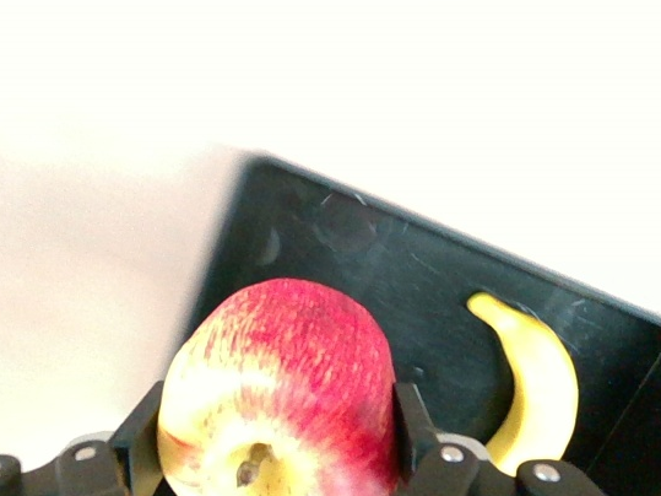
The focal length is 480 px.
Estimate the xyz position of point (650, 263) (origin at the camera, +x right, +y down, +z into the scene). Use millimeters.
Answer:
(219, 10, 331)

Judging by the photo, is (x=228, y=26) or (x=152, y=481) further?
(x=228, y=26)

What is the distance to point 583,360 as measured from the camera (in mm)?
350

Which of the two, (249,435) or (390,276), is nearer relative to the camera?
(249,435)

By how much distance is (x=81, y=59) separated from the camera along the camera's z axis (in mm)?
339

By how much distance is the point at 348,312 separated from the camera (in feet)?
0.504

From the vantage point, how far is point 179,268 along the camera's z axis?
36.5 centimetres

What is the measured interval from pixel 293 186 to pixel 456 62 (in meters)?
0.139

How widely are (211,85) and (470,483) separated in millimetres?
307

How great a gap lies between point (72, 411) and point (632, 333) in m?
0.447

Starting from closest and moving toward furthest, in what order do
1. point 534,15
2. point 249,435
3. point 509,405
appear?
point 249,435 < point 534,15 < point 509,405

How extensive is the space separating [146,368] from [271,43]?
10.72 inches

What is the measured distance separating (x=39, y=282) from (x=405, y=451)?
0.361 meters

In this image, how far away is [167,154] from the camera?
0.347 meters

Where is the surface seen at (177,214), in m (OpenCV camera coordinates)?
(-0.116, -0.026, 0.356)

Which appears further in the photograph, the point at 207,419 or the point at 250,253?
the point at 250,253

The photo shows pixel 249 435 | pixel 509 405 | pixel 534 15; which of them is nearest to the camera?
pixel 249 435

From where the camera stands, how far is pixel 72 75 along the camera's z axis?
1.121ft

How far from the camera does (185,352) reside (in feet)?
0.443

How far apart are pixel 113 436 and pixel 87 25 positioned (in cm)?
32.3

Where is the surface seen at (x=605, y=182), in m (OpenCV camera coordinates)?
(0.184, -0.044, 0.323)

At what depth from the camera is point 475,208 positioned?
334mm

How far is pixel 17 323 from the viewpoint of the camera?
0.390 meters
